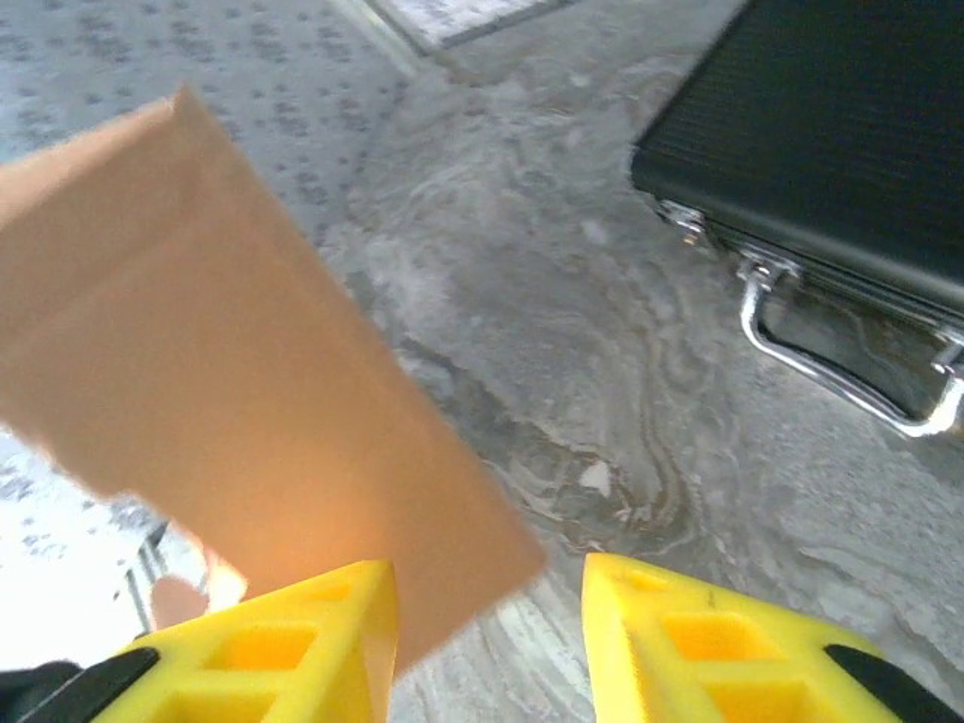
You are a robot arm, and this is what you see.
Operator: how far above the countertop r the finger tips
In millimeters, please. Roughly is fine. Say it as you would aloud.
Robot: Two hundred three millimetres
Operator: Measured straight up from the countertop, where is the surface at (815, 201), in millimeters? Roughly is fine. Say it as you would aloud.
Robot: Sixty-three millimetres
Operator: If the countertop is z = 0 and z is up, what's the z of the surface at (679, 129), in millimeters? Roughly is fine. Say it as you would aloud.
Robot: Sixty-five millimetres
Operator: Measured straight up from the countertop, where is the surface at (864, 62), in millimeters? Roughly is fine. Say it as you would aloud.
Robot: Sixty-five millimetres
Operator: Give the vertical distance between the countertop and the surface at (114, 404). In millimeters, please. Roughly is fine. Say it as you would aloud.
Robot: Two hundred fifty-seven millimetres
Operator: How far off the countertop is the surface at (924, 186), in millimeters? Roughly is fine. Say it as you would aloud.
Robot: Sixty-four millimetres
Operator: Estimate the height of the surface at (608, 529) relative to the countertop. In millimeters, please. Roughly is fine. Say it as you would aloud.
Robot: Zero millimetres
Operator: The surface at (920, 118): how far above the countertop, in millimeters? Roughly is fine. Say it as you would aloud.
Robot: Sixty-four millimetres
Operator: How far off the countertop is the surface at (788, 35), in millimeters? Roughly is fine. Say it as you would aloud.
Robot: Sixty-five millimetres
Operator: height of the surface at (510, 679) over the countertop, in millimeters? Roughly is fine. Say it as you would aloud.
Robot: Zero millimetres
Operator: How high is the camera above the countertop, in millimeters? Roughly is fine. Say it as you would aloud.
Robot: Two hundred seventy-eight millimetres
